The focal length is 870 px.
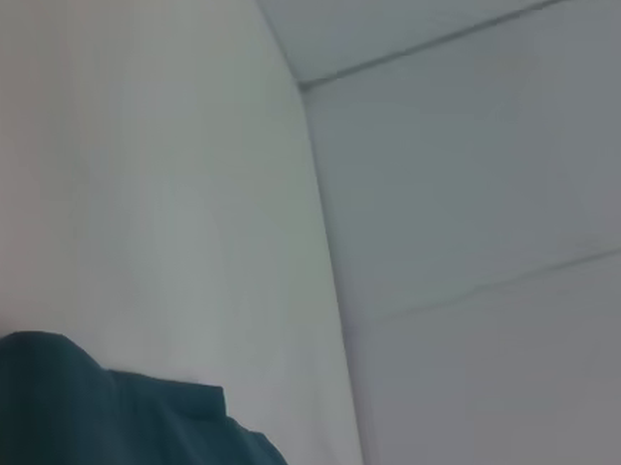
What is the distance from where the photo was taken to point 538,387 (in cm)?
91.1

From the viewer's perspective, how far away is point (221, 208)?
0.67 metres

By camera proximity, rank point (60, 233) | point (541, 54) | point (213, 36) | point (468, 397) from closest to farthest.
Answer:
point (60, 233) → point (213, 36) → point (468, 397) → point (541, 54)

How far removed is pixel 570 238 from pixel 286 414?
1.450 feet

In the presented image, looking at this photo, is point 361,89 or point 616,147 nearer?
point 616,147

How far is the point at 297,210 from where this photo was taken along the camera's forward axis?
0.96 metres

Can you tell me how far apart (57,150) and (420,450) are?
0.63 meters

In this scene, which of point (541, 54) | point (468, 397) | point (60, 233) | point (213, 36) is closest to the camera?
point (60, 233)

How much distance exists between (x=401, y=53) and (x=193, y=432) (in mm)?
853

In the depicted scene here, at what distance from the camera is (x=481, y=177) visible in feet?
3.44

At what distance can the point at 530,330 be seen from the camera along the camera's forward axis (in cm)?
94.2

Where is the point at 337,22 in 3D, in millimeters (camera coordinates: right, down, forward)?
(35, -271, 1118)

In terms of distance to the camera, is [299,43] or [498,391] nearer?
[498,391]

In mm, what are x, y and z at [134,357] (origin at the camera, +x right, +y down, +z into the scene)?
(-88, 63, 437)

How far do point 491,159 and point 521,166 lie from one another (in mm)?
38

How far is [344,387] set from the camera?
0.94 metres

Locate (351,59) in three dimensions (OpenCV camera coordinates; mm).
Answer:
(56, -236, 1181)

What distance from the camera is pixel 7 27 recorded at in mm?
405

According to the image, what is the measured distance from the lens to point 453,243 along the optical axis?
3.366ft

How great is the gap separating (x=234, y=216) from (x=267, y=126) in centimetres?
25.0

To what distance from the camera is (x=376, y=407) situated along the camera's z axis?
3.193ft

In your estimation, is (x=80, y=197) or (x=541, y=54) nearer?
(x=80, y=197)

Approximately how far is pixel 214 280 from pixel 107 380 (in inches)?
10.51
